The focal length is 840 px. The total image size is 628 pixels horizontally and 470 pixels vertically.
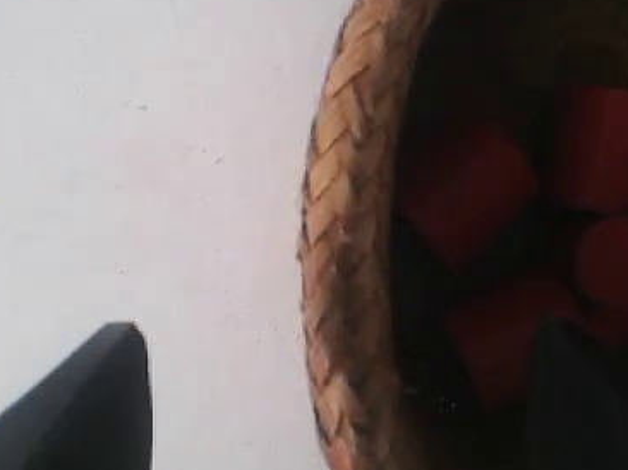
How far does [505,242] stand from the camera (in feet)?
1.299

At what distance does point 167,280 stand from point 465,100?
0.157m

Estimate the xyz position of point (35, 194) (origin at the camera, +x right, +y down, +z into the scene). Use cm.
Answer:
(-12.0, -1.8, 36.9)

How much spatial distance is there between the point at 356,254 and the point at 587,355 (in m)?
0.050

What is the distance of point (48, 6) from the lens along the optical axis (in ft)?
1.207

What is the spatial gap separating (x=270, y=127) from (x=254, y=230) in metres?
0.048

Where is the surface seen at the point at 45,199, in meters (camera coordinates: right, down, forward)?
(-0.116, -0.016, 0.369)

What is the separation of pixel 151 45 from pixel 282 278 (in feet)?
0.396

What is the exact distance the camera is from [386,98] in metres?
0.146

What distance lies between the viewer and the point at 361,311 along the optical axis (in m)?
0.146

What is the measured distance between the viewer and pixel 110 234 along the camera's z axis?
1.228 feet

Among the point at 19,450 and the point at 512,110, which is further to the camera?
the point at 512,110

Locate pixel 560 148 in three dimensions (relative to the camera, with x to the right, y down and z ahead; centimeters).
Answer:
(10.9, -3.8, 37.2)

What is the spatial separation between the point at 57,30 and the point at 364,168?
26.7 cm

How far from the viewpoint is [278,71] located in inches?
15.18

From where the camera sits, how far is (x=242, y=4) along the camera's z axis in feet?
1.254

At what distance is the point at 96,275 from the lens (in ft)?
1.226

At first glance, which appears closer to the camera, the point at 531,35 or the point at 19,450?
the point at 19,450

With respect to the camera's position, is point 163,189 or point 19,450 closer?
point 19,450

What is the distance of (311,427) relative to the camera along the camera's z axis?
39.1 centimetres
